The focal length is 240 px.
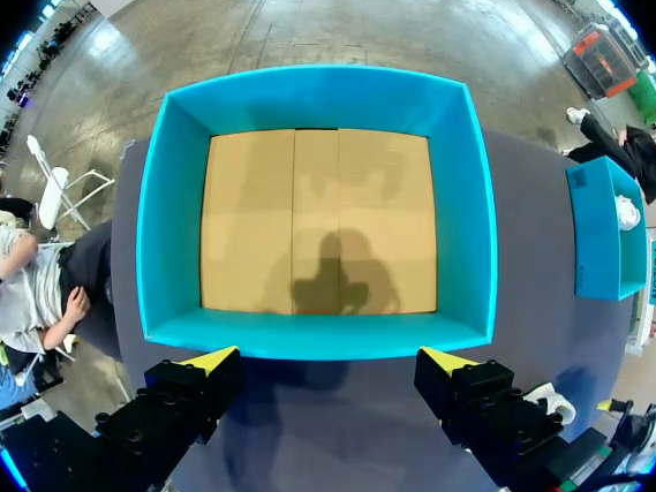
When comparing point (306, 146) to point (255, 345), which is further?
point (306, 146)

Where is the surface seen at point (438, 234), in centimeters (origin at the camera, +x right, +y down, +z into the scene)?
(16.3, -1.8, 33.4)

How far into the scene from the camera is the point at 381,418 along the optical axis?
1.072 feet

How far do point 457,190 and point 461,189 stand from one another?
0.043 feet

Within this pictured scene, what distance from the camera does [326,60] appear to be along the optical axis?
1184 mm

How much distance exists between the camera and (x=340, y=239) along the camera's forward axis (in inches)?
13.35

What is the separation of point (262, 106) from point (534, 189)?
0.510 meters

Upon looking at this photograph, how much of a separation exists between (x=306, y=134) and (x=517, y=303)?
0.467m

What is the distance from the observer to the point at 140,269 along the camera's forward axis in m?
0.201

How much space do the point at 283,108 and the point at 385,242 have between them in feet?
0.777

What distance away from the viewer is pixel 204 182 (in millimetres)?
344

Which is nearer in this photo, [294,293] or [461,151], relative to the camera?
[461,151]

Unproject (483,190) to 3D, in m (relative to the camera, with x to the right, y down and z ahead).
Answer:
(0.161, -0.060, 0.212)

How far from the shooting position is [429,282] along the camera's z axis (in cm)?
33.5

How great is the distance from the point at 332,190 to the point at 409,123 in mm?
157

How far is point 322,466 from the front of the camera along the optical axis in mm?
320

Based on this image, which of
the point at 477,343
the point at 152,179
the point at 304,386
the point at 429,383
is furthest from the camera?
the point at 304,386

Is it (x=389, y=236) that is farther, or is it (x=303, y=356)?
(x=389, y=236)

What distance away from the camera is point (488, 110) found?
117.4 cm

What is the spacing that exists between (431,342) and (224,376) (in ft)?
0.628

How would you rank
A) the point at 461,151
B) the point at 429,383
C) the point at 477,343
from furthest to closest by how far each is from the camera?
the point at 461,151 > the point at 477,343 > the point at 429,383

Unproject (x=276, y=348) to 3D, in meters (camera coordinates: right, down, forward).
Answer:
(-0.047, 0.093, 0.204)

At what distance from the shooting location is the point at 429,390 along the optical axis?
91 millimetres
